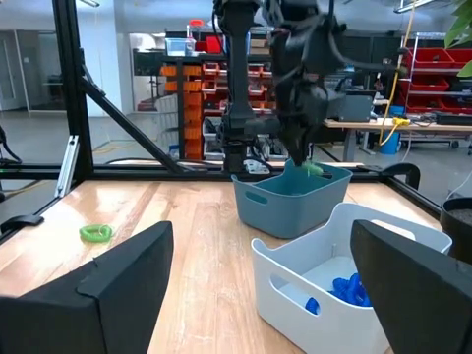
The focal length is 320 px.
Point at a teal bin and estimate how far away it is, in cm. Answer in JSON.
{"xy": [285, 203], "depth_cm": 46.4}
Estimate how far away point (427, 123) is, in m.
2.274
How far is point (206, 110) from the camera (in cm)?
258.8
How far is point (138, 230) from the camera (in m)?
0.513
